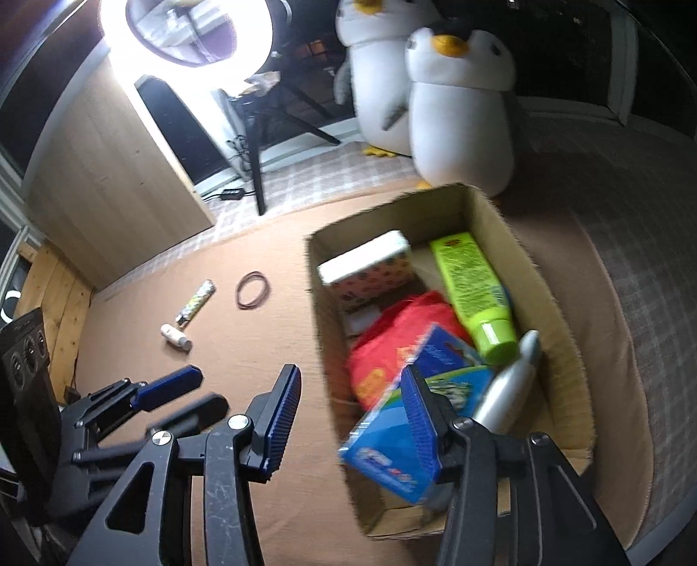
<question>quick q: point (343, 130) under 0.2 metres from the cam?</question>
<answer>No</answer>
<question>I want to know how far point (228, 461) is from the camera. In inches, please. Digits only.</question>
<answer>2.3</answer>
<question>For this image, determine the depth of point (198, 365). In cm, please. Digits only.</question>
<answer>30.4</answer>
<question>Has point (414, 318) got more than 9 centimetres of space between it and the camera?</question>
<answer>Yes</answer>
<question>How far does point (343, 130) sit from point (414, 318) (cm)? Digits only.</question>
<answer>40.8</answer>
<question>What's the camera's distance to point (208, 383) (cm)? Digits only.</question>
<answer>28.8</answer>
